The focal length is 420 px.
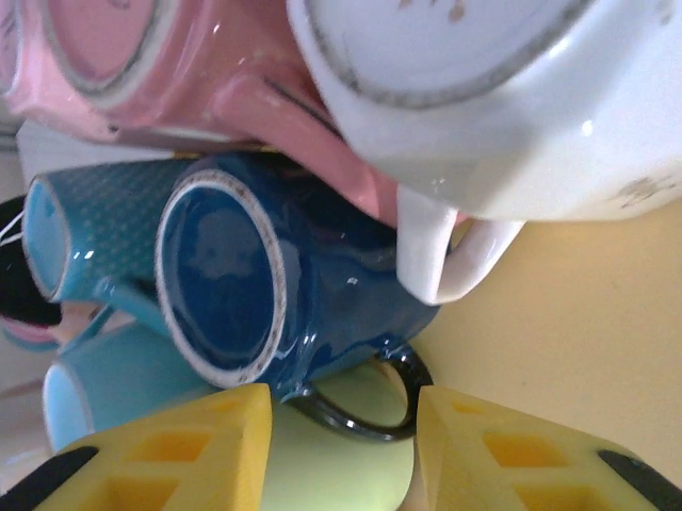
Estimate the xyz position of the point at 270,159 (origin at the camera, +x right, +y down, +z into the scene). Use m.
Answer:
(-0.020, -0.029, 0.124)

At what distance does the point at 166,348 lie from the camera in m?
0.19

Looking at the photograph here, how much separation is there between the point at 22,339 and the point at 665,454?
487 mm

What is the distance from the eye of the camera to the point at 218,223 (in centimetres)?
13.2

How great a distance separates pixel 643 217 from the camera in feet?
0.42

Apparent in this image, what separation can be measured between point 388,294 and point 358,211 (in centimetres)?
2.9

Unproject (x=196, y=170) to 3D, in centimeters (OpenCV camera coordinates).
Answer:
(-4.5, -2.7, 13.3)

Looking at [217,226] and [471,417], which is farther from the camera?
[217,226]

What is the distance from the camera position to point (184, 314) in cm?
14.8

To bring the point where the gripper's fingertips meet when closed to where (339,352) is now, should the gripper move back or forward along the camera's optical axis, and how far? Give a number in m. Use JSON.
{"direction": "forward", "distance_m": 0.038}

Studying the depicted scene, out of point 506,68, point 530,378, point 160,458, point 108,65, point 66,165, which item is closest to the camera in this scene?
point 506,68

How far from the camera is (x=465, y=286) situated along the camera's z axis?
14.7 centimetres

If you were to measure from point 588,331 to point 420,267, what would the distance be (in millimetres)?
75

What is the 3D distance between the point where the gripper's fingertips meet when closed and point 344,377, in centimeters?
7.9

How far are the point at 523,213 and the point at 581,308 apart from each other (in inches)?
3.79

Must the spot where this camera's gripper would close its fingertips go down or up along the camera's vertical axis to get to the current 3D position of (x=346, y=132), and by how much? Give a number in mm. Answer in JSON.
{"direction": "up", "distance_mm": 53}

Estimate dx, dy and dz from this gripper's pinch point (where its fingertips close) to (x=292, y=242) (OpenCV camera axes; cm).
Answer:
(-1.4, -3.7, 1.9)

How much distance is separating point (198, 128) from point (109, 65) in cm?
2.4

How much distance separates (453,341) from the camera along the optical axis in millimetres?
174

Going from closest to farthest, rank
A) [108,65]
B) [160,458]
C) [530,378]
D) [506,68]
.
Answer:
[506,68] < [160,458] < [108,65] < [530,378]

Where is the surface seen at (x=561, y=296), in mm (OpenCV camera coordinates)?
(78, 14, 147)

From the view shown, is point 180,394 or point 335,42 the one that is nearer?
point 335,42

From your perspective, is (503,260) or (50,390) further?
(50,390)

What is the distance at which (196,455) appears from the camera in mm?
70

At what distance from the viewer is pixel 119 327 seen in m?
0.20

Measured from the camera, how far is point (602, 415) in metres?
0.14

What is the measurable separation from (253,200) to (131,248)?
87mm
